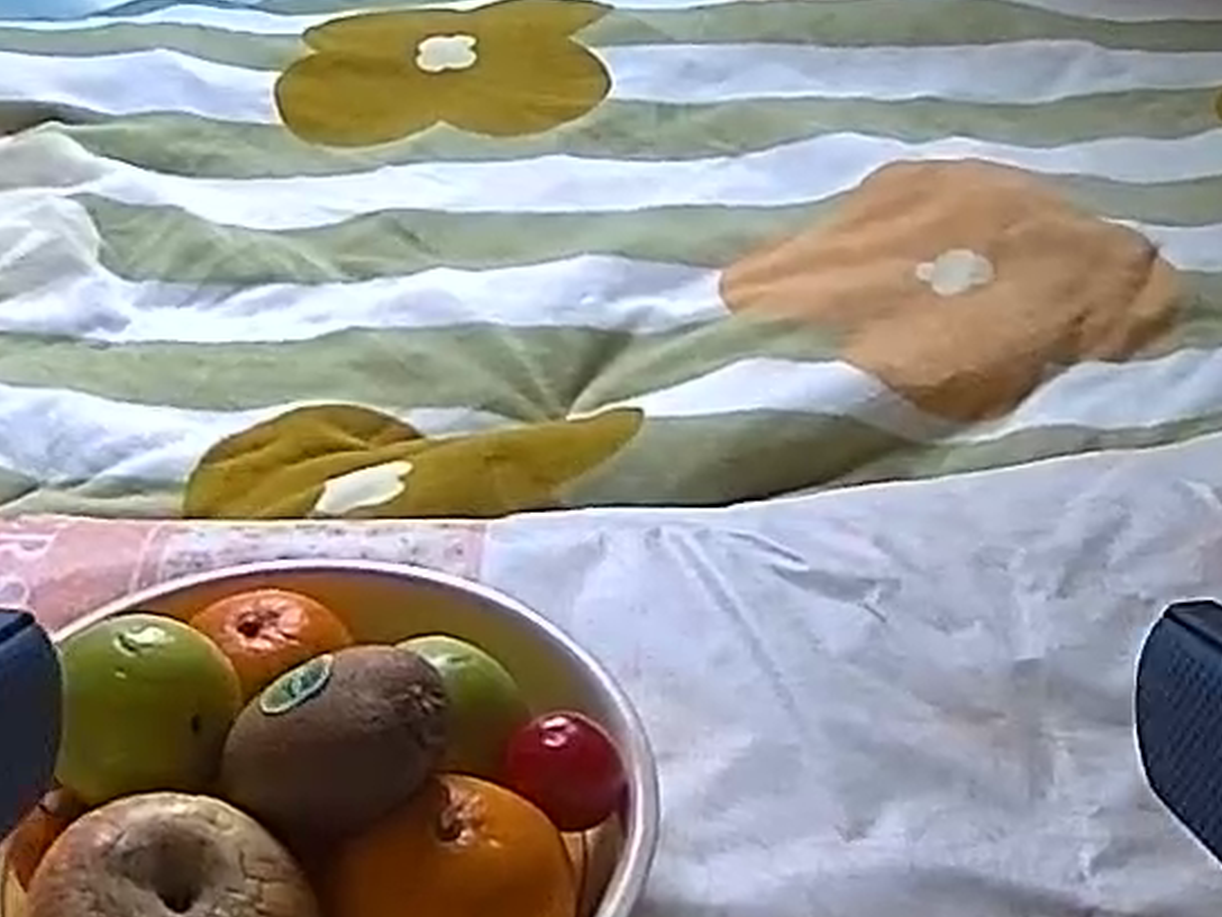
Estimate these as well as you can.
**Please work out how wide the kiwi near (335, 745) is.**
Maybe 4.1 cm.

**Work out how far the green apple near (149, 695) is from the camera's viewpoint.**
I'd say 39.8 cm.

